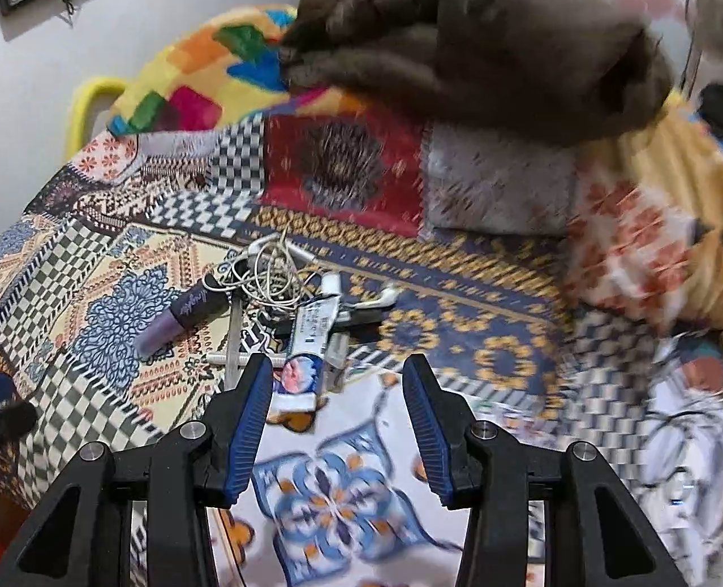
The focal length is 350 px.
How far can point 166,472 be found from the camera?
59 millimetres

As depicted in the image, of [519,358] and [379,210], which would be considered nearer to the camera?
[519,358]

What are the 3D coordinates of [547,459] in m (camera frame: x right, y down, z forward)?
(0.047, 0.042, 0.072)

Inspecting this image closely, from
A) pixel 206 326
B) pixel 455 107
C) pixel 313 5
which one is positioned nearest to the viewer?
pixel 206 326

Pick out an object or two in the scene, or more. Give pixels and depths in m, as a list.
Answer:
- purple tube (180, 322): 0.240 m
- white squeezed tube (307, 350): 0.216 m
- brown jacket (480, 51): 0.228 m

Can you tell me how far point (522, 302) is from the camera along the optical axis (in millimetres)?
250

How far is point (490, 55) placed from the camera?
223mm

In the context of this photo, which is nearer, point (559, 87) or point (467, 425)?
point (467, 425)

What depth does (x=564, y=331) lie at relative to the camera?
274 mm

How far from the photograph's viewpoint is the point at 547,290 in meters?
0.255

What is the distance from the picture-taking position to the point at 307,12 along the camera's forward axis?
1.390 feet

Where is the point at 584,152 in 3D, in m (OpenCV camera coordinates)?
(0.227, -0.136, 0.278)

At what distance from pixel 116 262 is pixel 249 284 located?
7.28 inches

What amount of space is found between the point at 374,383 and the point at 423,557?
118mm

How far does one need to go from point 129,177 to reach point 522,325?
641 millimetres

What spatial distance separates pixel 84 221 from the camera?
1.171 ft

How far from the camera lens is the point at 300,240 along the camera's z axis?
0.303m

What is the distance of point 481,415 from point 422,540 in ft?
0.282
